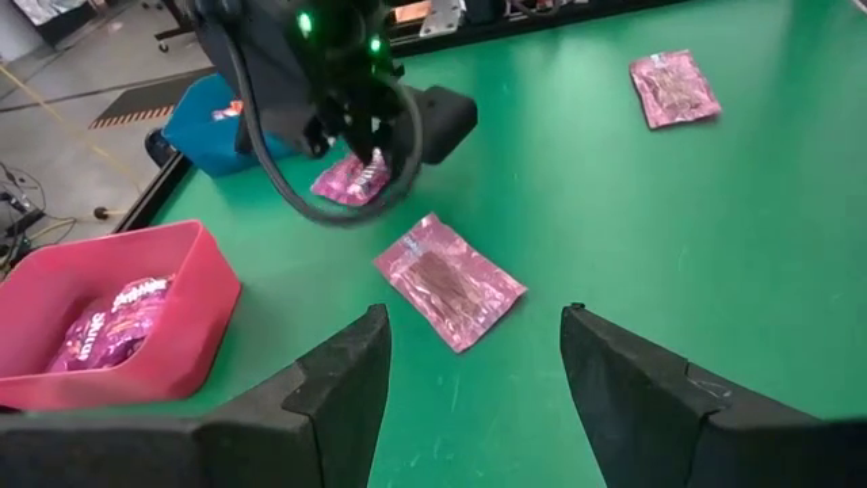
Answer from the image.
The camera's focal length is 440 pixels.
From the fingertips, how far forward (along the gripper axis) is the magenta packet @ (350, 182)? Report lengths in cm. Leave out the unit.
31.3
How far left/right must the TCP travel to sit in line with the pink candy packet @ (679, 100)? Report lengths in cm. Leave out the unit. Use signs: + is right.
19.5
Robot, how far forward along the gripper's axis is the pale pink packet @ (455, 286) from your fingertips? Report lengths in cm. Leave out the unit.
18.7
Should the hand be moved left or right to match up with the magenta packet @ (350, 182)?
left
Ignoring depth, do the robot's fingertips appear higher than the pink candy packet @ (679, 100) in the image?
no
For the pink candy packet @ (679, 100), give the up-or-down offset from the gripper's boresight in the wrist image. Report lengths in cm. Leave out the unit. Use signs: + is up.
4.7
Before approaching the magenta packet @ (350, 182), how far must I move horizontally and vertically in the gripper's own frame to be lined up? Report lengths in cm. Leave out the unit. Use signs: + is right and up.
[-9.4, -2.8]
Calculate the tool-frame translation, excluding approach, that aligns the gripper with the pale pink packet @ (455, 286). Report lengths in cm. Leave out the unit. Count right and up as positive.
[0.2, -7.7]
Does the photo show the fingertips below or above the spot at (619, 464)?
above
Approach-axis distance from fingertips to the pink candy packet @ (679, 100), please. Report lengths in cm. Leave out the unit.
29.6
